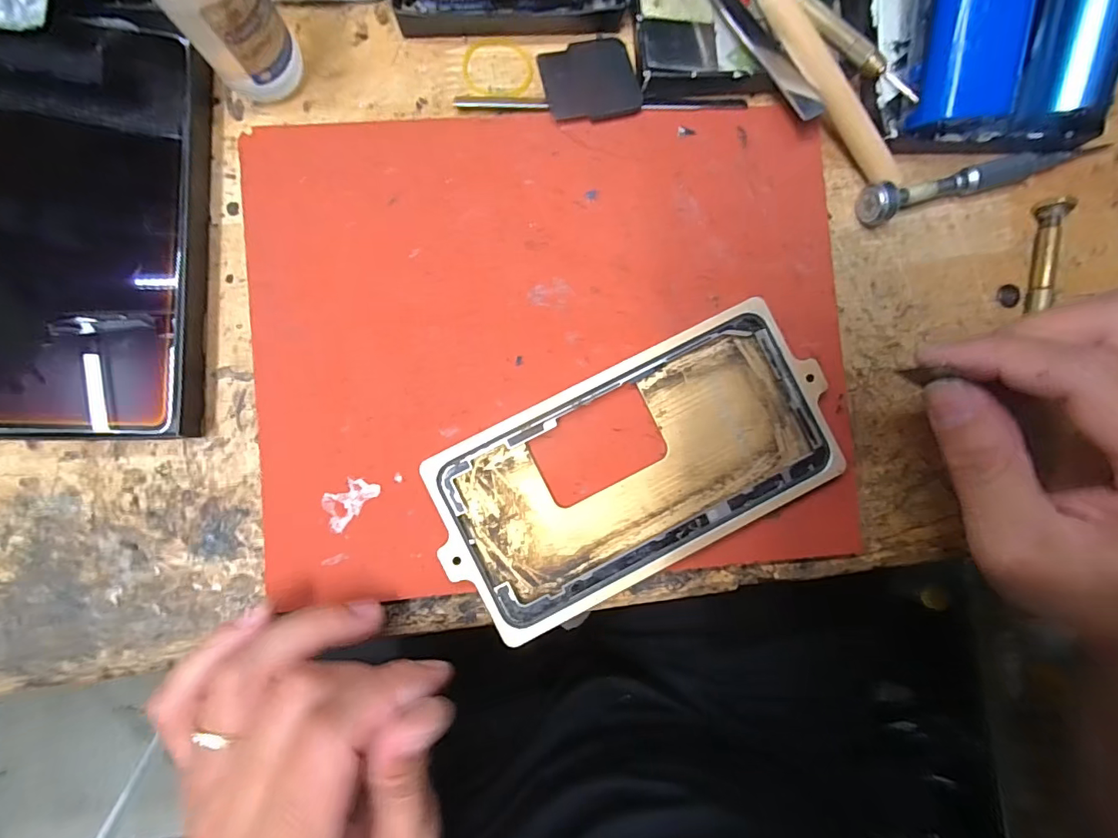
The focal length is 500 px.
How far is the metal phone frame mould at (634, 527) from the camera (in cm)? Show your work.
Edge pixels: (442, 567), (824, 377)
Real size ≈ 18.3 cm
Apparent size = √((824 − 442)² + (567 − 377)²) = 427 px
Depth = focal length × real size ÷ apparent size = 500 × 18.3 ÷ 427 = 21.4 cm
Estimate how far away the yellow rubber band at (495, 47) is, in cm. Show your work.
Edge pixels: (461, 69), (535, 69)
Real size ≈ 3.3 cm
Apparent size = 535 − 461 = 74 px
Depth = focal length × real size ÷ apparent size = 500 × 3.3 ÷ 74 = 22.3 cm
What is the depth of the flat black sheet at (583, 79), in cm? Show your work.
Edge pixels: (545, 97), (636, 73)
Real size ≈ 4.1 cm
Apparent size = √((636 − 545)² + (97 − 73)²) = 94 px
Depth = focal length × real size ÷ apparent size = 500 × 4.1 ÷ 94 = 21.8 cm
